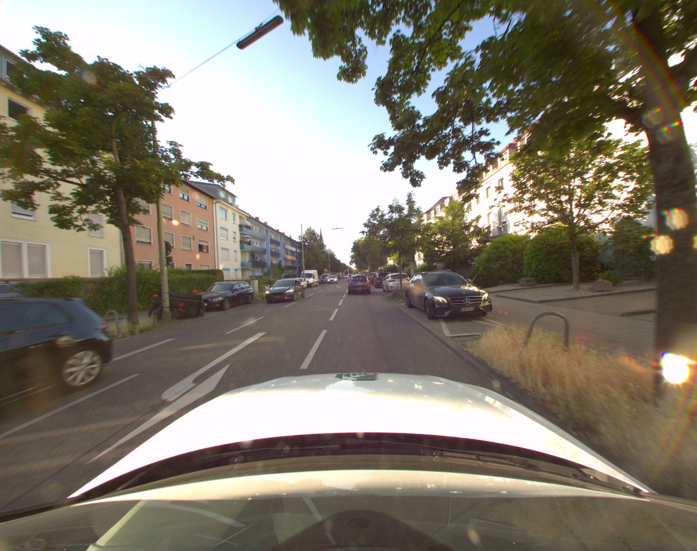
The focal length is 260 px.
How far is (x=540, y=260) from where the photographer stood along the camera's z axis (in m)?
15.5

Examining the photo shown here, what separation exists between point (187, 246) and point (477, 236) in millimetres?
31300

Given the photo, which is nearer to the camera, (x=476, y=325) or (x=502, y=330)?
(x=502, y=330)

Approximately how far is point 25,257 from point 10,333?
725 inches

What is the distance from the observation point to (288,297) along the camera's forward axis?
16.3 m

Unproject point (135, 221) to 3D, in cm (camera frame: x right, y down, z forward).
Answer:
(-836, -199, 1001)

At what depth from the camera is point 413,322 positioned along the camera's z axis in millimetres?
7961

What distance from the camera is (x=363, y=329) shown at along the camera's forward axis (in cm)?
721

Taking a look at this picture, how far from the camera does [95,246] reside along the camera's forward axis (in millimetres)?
18761

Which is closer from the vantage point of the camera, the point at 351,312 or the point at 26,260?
the point at 351,312

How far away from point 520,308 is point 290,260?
229ft

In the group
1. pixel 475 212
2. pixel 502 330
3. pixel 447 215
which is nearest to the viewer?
pixel 502 330

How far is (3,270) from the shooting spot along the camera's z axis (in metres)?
13.8

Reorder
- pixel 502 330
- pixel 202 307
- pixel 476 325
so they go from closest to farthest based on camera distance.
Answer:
1. pixel 502 330
2. pixel 476 325
3. pixel 202 307

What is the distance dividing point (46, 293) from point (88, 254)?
1141 cm

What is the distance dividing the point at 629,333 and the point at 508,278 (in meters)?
13.2

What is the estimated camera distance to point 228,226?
3862 centimetres

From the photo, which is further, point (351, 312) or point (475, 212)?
point (475, 212)

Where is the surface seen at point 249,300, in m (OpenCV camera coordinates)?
(-6.38, 1.58, 16.00)

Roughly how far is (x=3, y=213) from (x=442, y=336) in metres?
22.7

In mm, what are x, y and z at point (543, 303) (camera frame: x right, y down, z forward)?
(7186, 1084, 9862)

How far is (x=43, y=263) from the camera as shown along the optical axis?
15725mm

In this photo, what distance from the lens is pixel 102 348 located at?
169 inches
